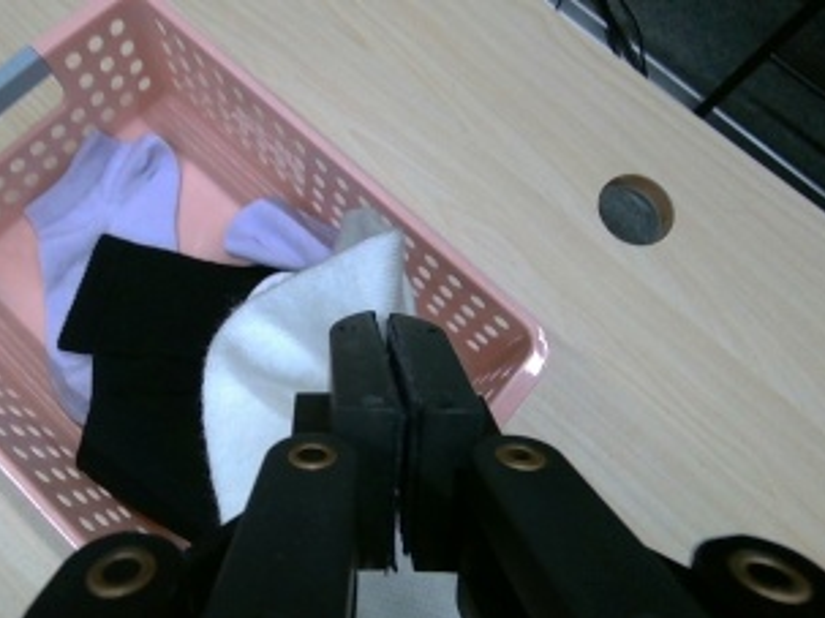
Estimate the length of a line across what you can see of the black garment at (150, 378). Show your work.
Physical span ≈ 14.1 cm
Edges: (122, 500), (179, 256)
Apparent span = √((179 - 122)² + (500 - 256)²) = 251 px
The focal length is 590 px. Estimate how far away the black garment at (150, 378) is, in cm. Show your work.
Distance = focal length · physical span / apparent span = 590 · 14.1 / 251 = 33.1 cm
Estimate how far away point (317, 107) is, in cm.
38.7
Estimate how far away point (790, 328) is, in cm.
36.2
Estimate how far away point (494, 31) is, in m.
0.404
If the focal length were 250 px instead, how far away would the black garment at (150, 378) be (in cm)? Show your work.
Distance = focal length · physical span / apparent span = 250 · 14.1 / 251 = 14.0 cm
